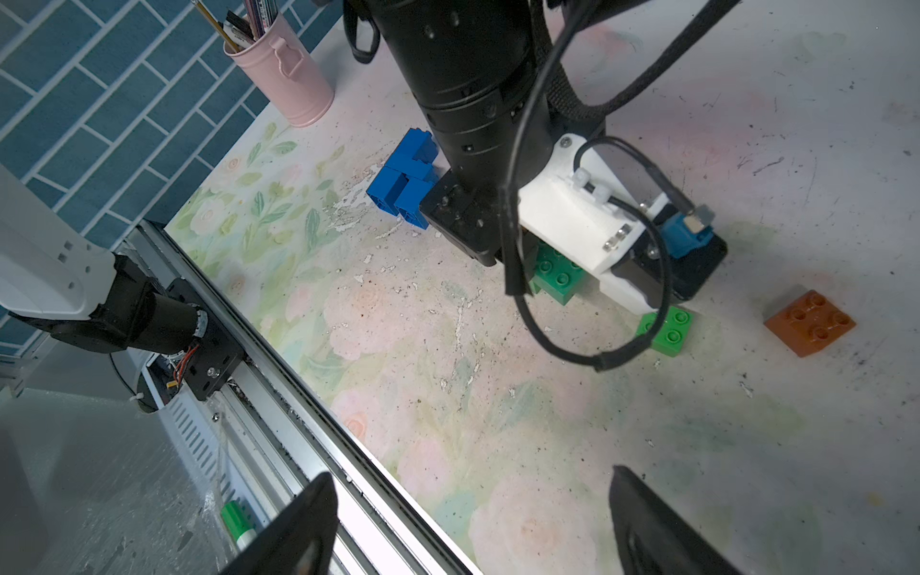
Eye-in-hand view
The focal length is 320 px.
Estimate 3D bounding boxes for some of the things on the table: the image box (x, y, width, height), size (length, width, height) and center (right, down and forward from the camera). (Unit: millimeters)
- orange lego brick: [764, 290, 92, 67], [35, 31, 21], [246, 25, 226] mm
- blue plastic block: [367, 166, 41, 50], [42, 36, 31], [-83, -104, 396] mm

